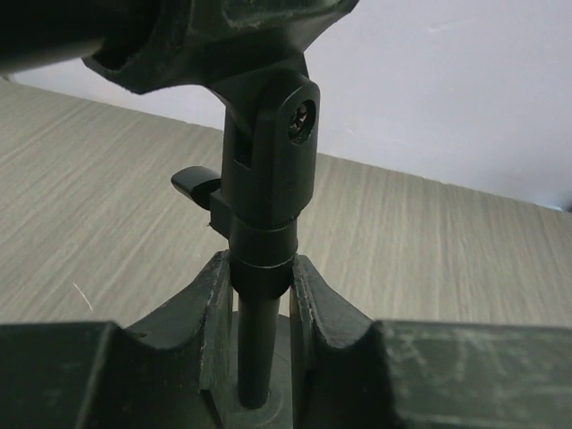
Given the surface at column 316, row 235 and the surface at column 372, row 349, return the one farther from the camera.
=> the surface at column 316, row 235
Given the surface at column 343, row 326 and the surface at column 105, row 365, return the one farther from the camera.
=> the surface at column 343, row 326
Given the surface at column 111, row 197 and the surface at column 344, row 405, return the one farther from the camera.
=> the surface at column 111, row 197
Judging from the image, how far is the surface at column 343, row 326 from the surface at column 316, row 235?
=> ~241 millimetres
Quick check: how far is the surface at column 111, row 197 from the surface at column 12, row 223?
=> ~77 millimetres
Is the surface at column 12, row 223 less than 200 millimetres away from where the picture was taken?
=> no
